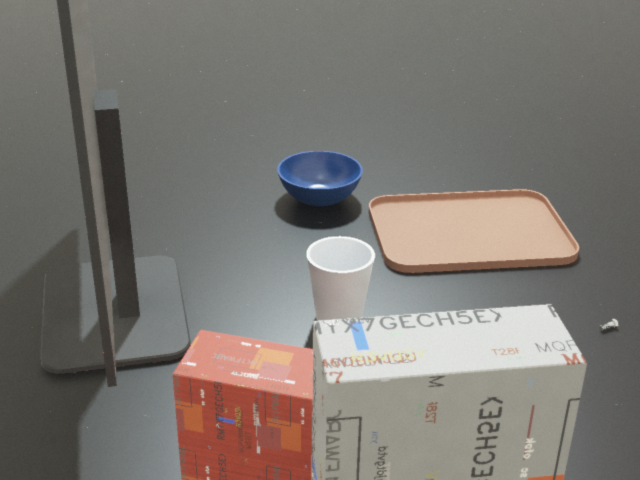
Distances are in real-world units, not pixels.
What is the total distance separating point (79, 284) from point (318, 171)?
0.432 m

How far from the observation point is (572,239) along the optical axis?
1300 mm

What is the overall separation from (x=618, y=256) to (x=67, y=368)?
0.741 m

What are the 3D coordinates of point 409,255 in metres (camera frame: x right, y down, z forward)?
(0.122, 0.021, 1.272)

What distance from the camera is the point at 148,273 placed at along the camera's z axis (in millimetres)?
1212

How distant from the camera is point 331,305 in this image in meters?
1.106

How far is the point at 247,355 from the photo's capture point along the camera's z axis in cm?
73.9

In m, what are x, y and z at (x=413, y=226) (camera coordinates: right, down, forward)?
(0.134, -0.019, 1.340)

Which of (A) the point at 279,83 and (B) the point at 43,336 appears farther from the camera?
(A) the point at 279,83

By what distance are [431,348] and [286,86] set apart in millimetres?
1301

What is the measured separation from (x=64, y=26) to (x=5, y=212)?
29.74 inches

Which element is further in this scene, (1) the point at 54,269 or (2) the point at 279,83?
(2) the point at 279,83

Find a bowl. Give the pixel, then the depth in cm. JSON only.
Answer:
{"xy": [319, 176], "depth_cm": 144.8}

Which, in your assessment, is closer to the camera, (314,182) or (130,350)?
(130,350)

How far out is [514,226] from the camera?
1.344 m

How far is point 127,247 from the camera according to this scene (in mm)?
1080

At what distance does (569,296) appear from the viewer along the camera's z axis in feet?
3.931

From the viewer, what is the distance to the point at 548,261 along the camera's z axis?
1257 mm

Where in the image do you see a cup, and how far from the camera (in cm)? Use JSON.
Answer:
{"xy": [339, 285], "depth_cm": 108.4}
